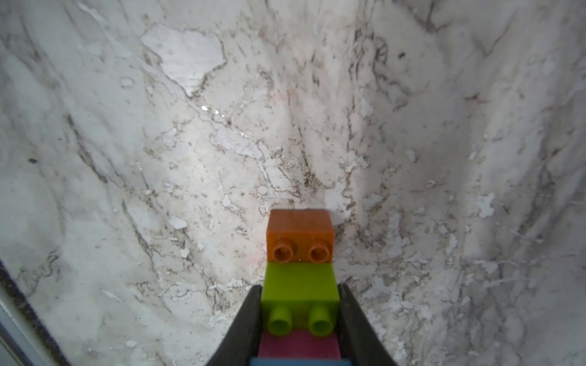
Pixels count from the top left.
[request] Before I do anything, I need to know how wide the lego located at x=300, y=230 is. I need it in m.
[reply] Just about 0.031 m.
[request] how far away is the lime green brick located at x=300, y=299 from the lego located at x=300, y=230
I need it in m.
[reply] The distance is about 0.026 m.
